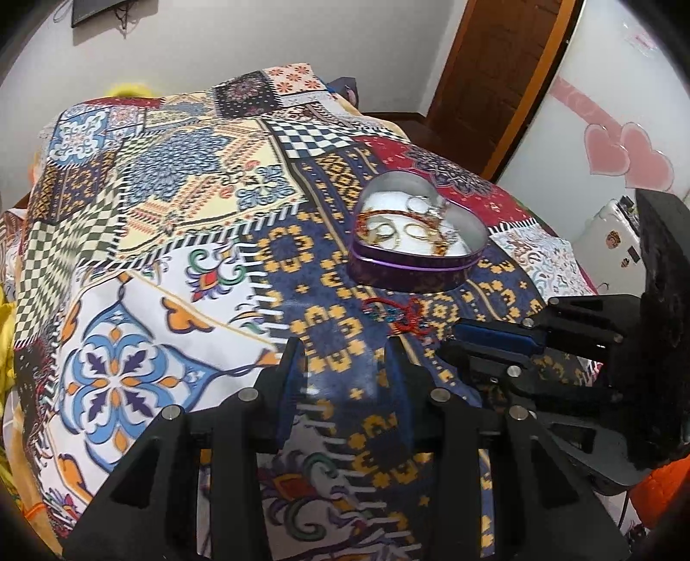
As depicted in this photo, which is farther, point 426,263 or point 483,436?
point 426,263

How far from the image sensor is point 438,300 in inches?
6.75

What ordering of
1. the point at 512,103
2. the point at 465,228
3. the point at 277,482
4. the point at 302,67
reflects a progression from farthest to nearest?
the point at 512,103, the point at 302,67, the point at 465,228, the point at 277,482

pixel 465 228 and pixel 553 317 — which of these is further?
pixel 465 228

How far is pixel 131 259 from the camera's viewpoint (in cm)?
15.5

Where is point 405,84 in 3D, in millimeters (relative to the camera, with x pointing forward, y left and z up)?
(1543, -435, 1431)

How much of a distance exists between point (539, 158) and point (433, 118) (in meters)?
1.246

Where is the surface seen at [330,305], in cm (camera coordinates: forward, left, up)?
(16.2, 0.9, -1.6)

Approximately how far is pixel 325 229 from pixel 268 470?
162mm

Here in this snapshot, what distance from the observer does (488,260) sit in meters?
0.193

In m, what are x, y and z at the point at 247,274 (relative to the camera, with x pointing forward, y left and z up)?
(0.167, 0.065, 0.003)

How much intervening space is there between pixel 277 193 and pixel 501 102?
5.889ft

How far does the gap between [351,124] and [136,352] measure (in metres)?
0.461

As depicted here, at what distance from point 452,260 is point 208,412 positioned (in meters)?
0.146

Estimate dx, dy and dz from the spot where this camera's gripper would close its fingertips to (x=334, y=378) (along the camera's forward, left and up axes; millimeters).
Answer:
(5, 6, -18)

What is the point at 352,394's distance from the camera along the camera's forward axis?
0.131 meters

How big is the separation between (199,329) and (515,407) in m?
0.162

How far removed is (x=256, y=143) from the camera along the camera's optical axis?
0.802 feet

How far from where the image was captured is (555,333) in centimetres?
11.4

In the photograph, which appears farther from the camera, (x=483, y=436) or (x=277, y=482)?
(x=277, y=482)

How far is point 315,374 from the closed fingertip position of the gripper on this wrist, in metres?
0.023

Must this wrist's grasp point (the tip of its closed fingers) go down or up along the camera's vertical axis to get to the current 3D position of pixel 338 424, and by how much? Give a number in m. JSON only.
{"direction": "down", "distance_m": 0.039}

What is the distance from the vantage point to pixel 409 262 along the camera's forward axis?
15.1 centimetres

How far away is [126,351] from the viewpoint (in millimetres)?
101

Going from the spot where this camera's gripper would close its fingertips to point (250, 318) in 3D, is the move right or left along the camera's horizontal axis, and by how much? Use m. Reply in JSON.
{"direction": "left", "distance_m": 0.056}

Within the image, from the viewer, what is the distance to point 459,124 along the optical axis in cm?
157.6

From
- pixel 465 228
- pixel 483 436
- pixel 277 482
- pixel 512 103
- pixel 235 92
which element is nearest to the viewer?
pixel 483 436
